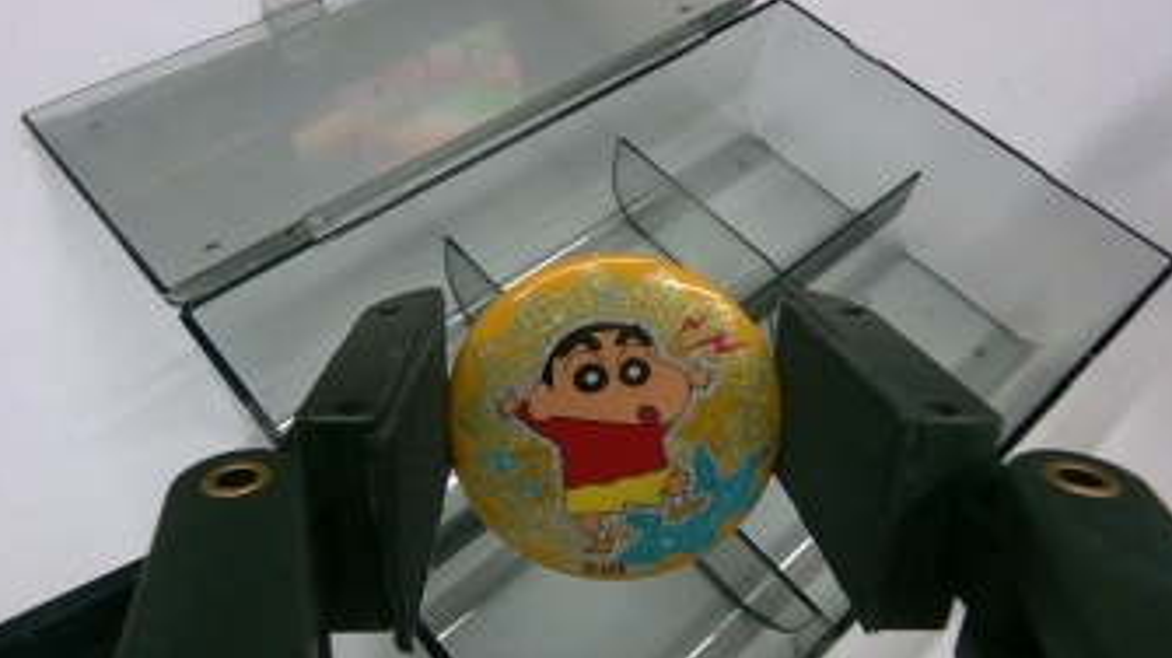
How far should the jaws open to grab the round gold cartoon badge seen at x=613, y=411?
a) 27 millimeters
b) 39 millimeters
b
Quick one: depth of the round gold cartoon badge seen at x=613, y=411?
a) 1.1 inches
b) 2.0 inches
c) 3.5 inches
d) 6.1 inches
c
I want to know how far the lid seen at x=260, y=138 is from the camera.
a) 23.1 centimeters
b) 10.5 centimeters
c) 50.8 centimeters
a
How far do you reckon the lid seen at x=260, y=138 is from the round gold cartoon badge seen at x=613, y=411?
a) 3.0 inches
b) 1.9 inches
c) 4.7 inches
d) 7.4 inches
d
